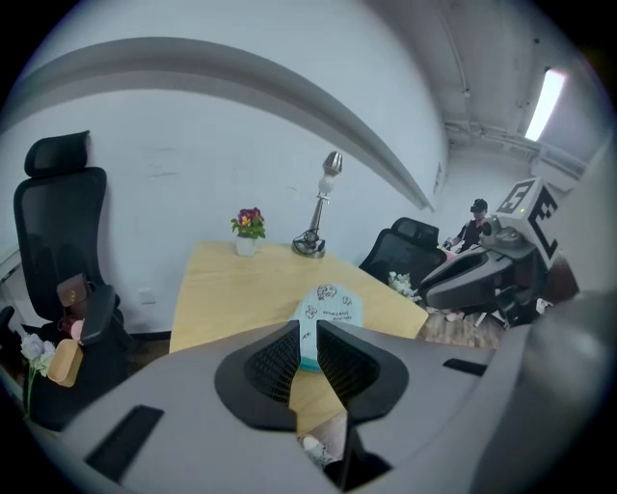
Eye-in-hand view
What is the depth value of the surface at x=203, y=203? Measure in metres. Round it. Leave out the unit.
0.56
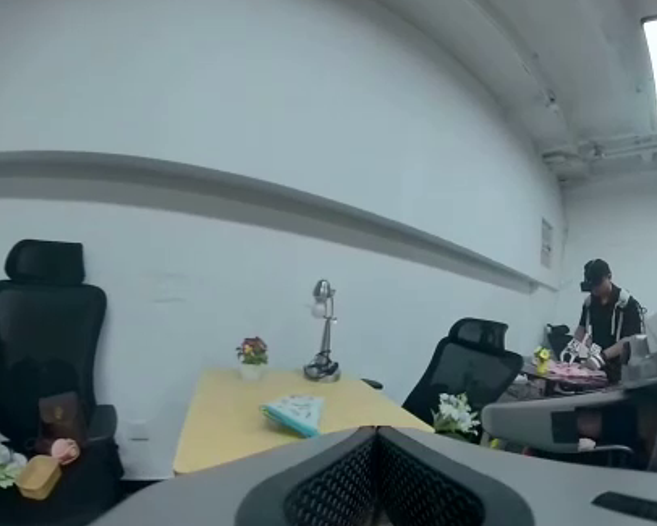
What is the depth value of the surface at x=466, y=434? Measure in metres. Round it. Leave out the unit.
0.70
